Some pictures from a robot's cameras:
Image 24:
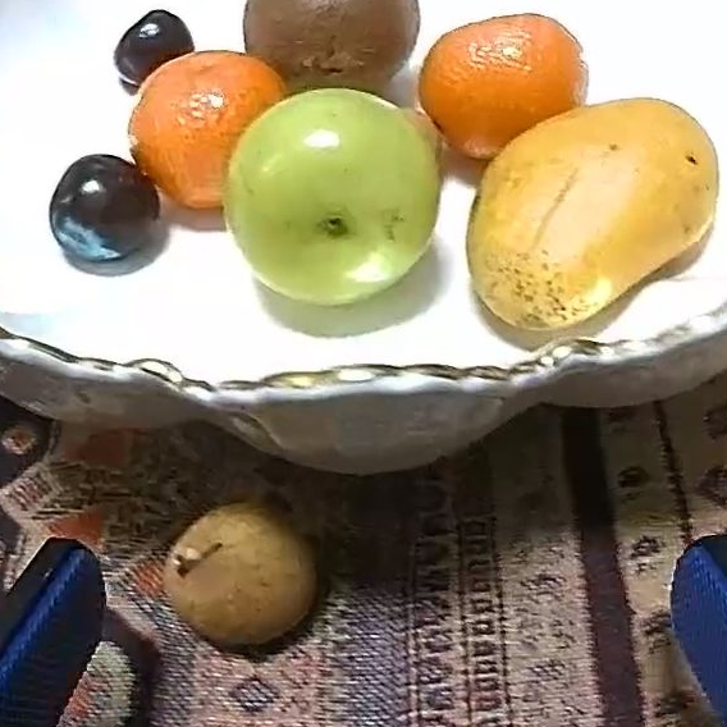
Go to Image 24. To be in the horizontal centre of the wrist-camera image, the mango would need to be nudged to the left.
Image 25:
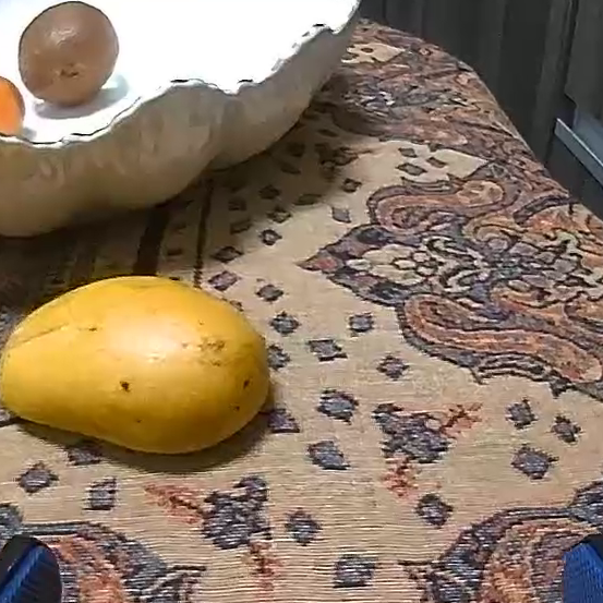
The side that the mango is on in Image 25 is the left.
